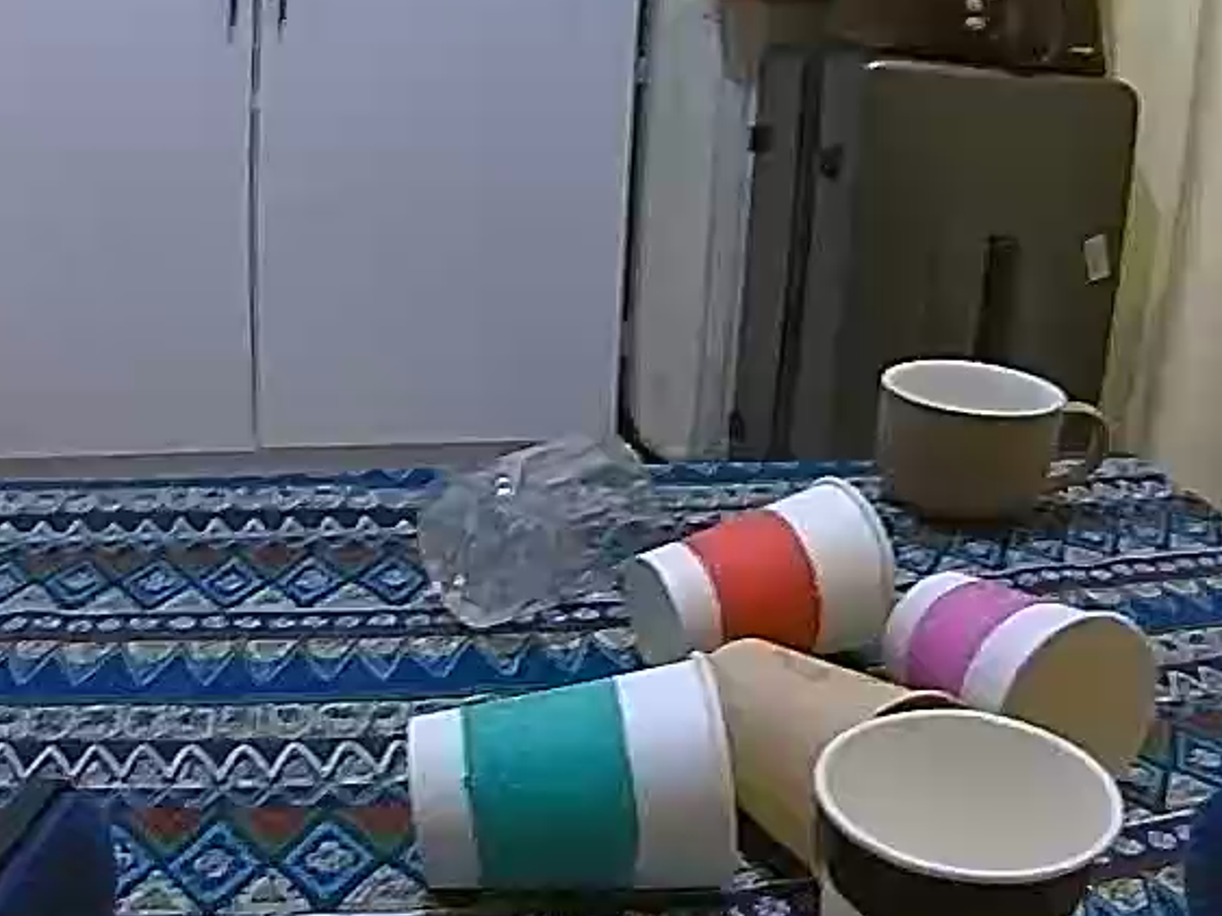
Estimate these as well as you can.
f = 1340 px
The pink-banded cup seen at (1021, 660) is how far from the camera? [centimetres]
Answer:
42.5 cm
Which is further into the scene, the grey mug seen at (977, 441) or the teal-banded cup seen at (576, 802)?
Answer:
the grey mug
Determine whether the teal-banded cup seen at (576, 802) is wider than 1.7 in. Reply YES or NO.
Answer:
YES
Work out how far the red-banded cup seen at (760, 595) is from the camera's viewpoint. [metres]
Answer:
0.503 m
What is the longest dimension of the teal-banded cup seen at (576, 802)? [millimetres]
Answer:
91 mm
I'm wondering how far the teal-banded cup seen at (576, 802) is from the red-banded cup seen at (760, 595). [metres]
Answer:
0.158 m
